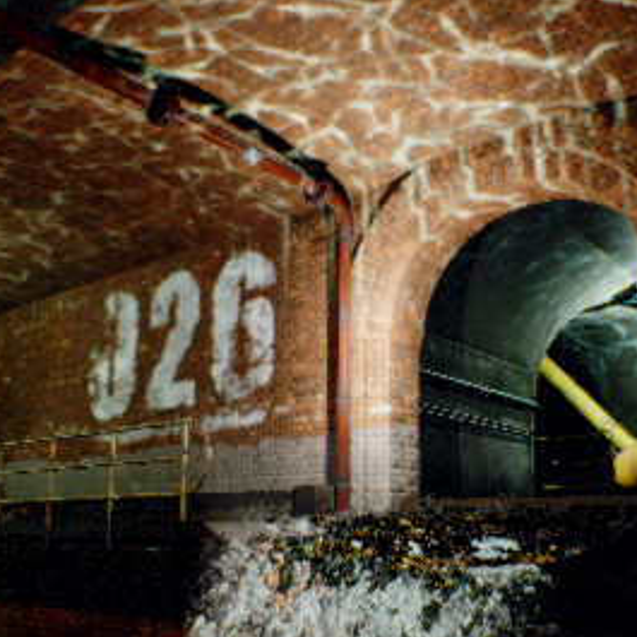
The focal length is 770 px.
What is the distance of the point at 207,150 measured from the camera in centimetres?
972

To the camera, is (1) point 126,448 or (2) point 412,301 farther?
(1) point 126,448

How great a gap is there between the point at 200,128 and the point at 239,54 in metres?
0.81

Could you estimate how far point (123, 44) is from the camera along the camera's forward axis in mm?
7517

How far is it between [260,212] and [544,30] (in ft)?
15.6

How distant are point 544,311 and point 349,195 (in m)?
4.84

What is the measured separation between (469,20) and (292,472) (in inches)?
220

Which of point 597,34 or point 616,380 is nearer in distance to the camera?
point 597,34

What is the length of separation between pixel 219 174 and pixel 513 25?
430 centimetres

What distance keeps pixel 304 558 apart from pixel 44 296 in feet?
31.8

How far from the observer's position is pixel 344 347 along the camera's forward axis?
30.4 feet

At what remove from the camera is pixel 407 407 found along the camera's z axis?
938 centimetres

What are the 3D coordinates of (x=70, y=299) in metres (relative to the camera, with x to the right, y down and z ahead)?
(-4.42, -0.27, 14.18)

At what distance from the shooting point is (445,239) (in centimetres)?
947

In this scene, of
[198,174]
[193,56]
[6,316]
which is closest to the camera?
[193,56]

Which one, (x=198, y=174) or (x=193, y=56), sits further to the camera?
(x=198, y=174)

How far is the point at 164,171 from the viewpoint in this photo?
33.8ft

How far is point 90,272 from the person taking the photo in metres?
13.5

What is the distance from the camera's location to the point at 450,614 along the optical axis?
5779mm

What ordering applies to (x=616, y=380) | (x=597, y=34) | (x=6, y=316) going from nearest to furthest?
1. (x=597, y=34)
2. (x=6, y=316)
3. (x=616, y=380)

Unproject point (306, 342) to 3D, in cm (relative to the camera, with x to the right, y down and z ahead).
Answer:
(-13, 36, 1012)

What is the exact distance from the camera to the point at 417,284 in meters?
9.60

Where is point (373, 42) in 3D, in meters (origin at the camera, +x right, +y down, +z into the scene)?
(0.55, -2.59, 7.63)
